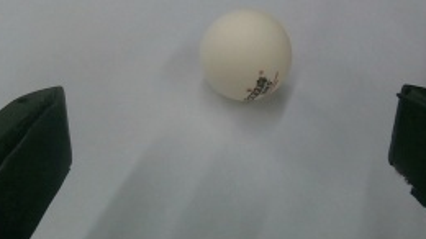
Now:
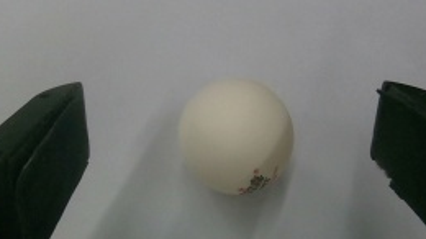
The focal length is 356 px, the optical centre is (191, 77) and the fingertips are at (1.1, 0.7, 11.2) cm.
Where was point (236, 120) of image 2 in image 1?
[246, 33]
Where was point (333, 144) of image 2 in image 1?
[327, 78]
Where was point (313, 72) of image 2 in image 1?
[312, 27]
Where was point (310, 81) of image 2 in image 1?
[309, 32]
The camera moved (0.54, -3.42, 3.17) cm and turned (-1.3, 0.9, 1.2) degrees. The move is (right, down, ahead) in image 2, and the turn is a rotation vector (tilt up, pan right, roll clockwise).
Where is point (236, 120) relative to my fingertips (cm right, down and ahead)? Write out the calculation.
Match in image 1: (246, 33)
Lens distortion: small
Corrected for the turn = (246, 33) rotated by (1.3, -0.9, -1.2) degrees = (239, 24)
Parallax in y = 24 - 120 = -96 px
Pixels from centre = 24 - 77 = -53 px
Depth = (focal length * move down - pixels from centre * move ahead) / parallax = (356 * (-3.42) - (-53) * 3.17) / (-96) = (-1217.52 - (-168.01)) / (-96) = -1049.51 / (-96) = 10.9 cm
Right of the camera = (x - centre x) * depth / focal length = (236 - 191) * 10.9 / 356 = 1.4 cm
Down from the camera = (y - centre y) * depth / focal length = (120 - 77) * 10.9 / 356 = 1.3 cm
Offset = (right, down, depth) - fingertips = (1.4, 1.3, 10.9) - (1.1, 0.7, 11.2) = (0.3, 0.6, -0.3) cm
Between the fingers? yes
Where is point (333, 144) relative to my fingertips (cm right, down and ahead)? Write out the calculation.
Match in image 1: (327, 78)
Lens distortion: small
Corrected for the turn = (327, 78) rotated by (1.3, -0.9, -1.2) degrees = (321, 67)
Parallax in y = 67 - 144 = -77 px
Pixels from centre = 67 - 77 = -10 px
Depth = (focal length * move down - pixels from centre * move ahead) / parallax = (356 * (-3.42) - (-10) * 3.17) / (-77) = (-1217.52 - (-31.7)) / (-77) = -1185.82 / (-77) = 15.4 cm
Right of the camera = (x - centre x) * depth / focal length = (333 - 191) * 15.4 / 356 = 6.1 cm
Down from the camera = (y - centre y) * depth / focal length = (144 - 77) * 15.4 / 356 = 2.9 cm
Offset = (right, down, depth) - fingertips = (6.1, 2.9, 15.4) - (1.1, 0.7, 11.2) = (5.0, 2.2, 4.2) cm
Between the fingers? no
